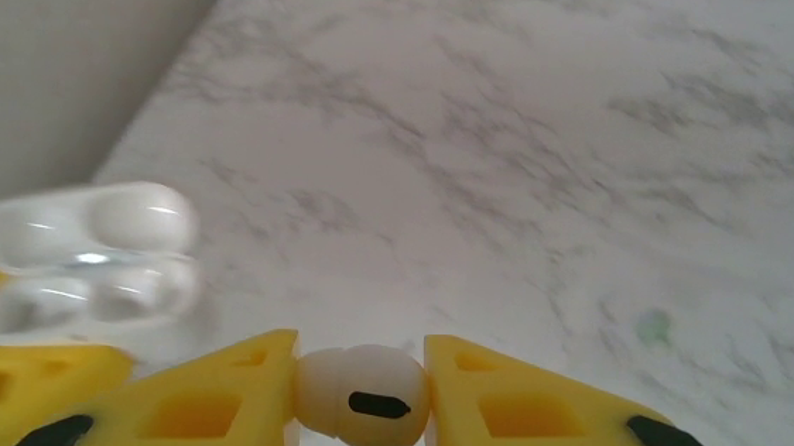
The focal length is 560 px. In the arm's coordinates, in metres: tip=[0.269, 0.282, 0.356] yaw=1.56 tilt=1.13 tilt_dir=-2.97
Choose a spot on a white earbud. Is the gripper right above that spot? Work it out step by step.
White earbud: at (362, 404)
Spot straight below the gripper: (361, 358)
Error right in the picture ≈ 0.003 m
Error up in the picture ≈ -0.009 m
Picture right, in the arm's axes = (cos(yaw), sin(yaw)) = (cos(1.56), sin(1.56)) = (0.011, 1.000)
Picture up, in the arm's axes = (-sin(yaw), cos(yaw)) = (-1.000, 0.011)
Move = error right × picture right + error up × picture up = 0.003 × (0.011, 1.000) + (-0.009) × (-1.000, 0.011) = (0.009, 0.003) m
Goal = tip + move = (0.269, 0.282) + (0.009, 0.003) = (0.278, 0.285) m
Length of the move = √(0.009² + 0.003²) = 0.009 m
Lined up (within 0.02 m)? 0.009 < 0.02, so yes
